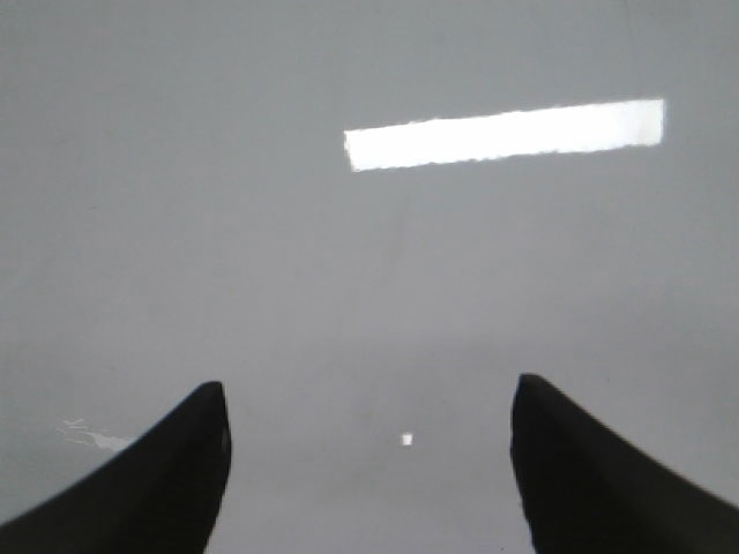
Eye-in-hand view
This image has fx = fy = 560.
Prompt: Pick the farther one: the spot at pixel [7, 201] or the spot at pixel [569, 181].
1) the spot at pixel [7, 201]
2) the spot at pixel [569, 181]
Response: 1) the spot at pixel [7, 201]

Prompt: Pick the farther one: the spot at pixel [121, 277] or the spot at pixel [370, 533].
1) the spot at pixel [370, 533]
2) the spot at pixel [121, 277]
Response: 2) the spot at pixel [121, 277]

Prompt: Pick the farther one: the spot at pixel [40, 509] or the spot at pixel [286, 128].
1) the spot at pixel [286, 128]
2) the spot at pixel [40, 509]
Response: 1) the spot at pixel [286, 128]

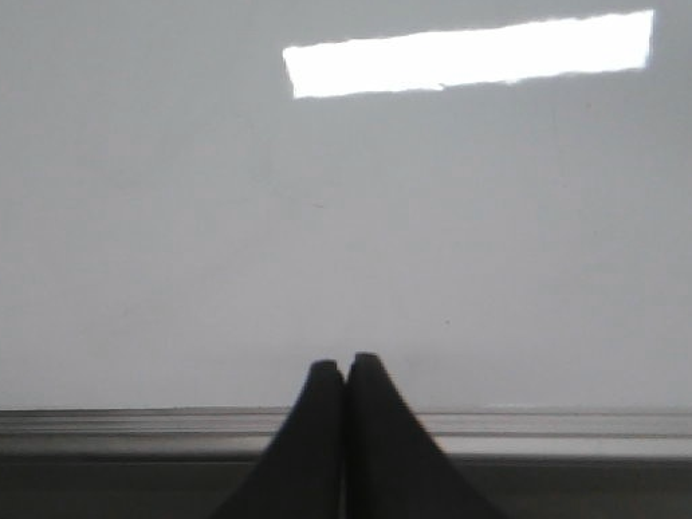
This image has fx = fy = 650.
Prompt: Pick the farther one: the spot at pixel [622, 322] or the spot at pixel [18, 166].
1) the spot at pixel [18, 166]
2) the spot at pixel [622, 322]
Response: 1) the spot at pixel [18, 166]

